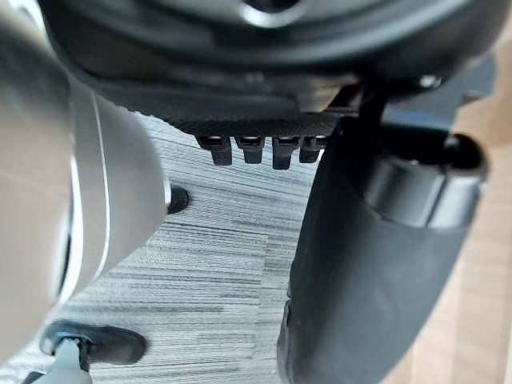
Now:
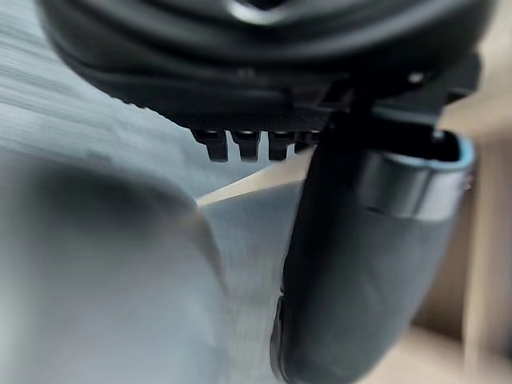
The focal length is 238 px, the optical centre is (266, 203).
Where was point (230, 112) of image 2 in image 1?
on the gripper
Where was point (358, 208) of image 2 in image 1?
on the gripper
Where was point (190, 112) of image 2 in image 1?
on the gripper
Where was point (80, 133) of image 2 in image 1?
hidden
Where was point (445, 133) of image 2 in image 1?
on the gripper
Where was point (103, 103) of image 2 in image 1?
hidden
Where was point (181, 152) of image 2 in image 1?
hidden
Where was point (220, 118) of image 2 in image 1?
on the gripper
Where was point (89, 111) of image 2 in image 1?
hidden
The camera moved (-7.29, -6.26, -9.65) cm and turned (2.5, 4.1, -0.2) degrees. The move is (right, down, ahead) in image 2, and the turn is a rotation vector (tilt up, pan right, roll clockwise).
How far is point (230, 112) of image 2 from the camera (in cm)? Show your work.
Match in image 1: it moves with the camera, so can't triangulate
Depth ≈ 6.5 cm
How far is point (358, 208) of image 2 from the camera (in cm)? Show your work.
Match in image 1: it moves with the camera, so can't triangulate
Depth ≈ 4.8 cm
